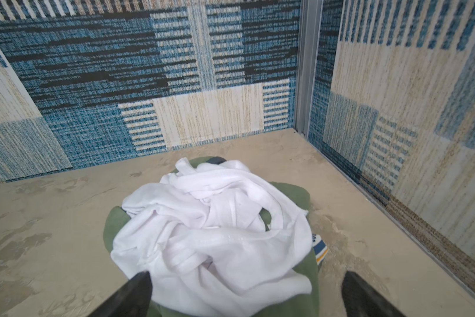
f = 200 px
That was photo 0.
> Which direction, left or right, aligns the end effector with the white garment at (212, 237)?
Left.
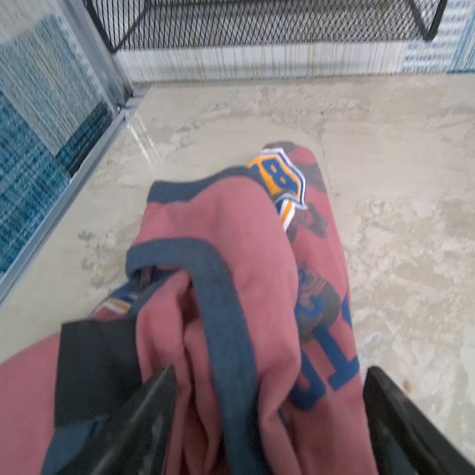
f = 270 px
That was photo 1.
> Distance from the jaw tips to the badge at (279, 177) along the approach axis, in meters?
0.120 m.
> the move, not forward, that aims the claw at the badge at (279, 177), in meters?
Right by 0.010 m, then up by 0.035 m.
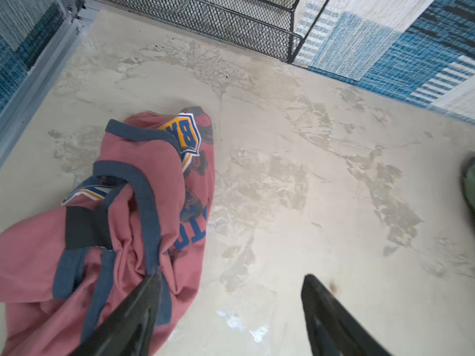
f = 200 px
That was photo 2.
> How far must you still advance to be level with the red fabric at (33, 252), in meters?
0.077 m.
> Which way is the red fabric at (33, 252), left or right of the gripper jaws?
Left.
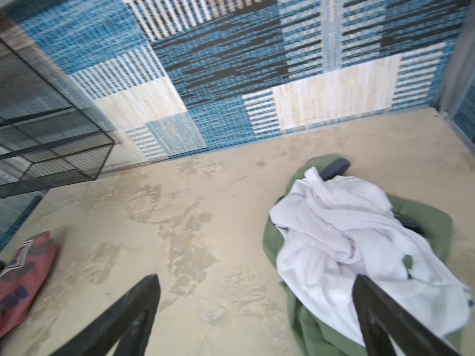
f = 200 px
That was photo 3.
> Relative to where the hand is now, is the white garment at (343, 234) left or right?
Right.
